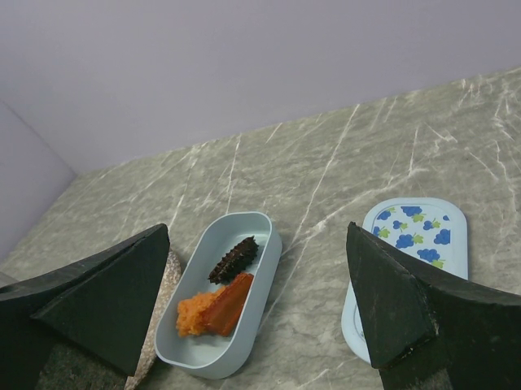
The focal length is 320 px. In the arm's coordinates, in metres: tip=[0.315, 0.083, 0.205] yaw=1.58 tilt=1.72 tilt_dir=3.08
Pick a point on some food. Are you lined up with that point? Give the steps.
Food: at (221, 316)
Spot straight below the gripper: (359, 379)
Error right in the picture ~ -0.121 m
Error up in the picture ~ 0.065 m
Picture right, in the arm's axes = (cos(yaw), sin(yaw)) = (cos(1.58), sin(1.58)) = (-0.009, 1.000)
Picture up, in the arm's axes = (-sin(yaw), cos(yaw)) = (-1.000, -0.009)
Move = error right * picture right + error up * picture up = -0.121 * (-0.009, 1.000) + 0.065 * (-1.000, -0.009) = (-0.064, -0.122) m
Goal = tip + move = (0.315, 0.083) + (-0.064, -0.122) = (0.251, -0.039) m
Distance to move = sqrt((-0.064)**2 + (-0.122)**2) = 0.138 m
Lined up (within 0.02 m)? 0.138 >= 0.02, so no
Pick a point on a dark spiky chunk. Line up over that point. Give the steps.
Dark spiky chunk: at (239, 257)
Spot straight below the gripper: (359, 379)
Error right in the picture ~ -0.108 m
Error up in the picture ~ 0.139 m
Picture right, in the arm's axes = (cos(yaw), sin(yaw)) = (cos(1.58), sin(1.58)) = (-0.009, 1.000)
Picture up, in the arm's axes = (-sin(yaw), cos(yaw)) = (-1.000, -0.009)
Move = error right * picture right + error up * picture up = -0.108 * (-0.009, 1.000) + 0.139 * (-1.000, -0.009) = (-0.138, -0.109) m
Goal = tip + move = (0.315, 0.083) + (-0.138, -0.109) = (0.177, -0.026) m
Distance to move = sqrt((-0.138)**2 + (-0.109)**2) = 0.176 m
Lined up to begin with (within 0.02 m)? 0.176 >= 0.02, so no
